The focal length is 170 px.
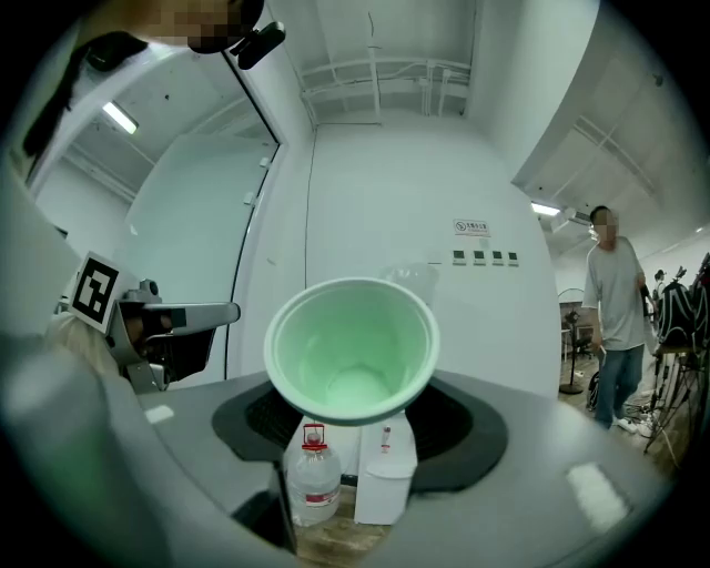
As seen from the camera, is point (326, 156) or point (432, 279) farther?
point (326, 156)

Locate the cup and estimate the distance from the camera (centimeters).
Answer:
[352, 350], 10.5 centimeters

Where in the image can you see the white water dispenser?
(383, 475)

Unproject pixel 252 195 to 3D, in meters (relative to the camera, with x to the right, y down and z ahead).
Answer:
(-0.659, -0.561, 0.914)

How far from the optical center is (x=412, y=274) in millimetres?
704

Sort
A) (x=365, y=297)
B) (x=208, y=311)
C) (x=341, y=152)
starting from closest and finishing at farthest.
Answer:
(x=365, y=297)
(x=208, y=311)
(x=341, y=152)

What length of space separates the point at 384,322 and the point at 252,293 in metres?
1.01

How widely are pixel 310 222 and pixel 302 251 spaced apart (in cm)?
23.0

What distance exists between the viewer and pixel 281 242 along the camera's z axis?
1.15m

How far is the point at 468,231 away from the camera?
981 millimetres

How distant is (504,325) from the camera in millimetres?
812

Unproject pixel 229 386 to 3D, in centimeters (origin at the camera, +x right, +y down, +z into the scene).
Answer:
(-5.9, 4.9, 6.0)

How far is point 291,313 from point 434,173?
1.53 m

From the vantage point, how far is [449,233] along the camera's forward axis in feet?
3.26

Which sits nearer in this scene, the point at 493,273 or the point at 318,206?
the point at 493,273

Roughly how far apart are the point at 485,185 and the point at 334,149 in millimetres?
1385

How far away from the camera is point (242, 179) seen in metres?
0.87

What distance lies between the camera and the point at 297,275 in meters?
1.07

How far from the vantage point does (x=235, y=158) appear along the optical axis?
2.686 ft
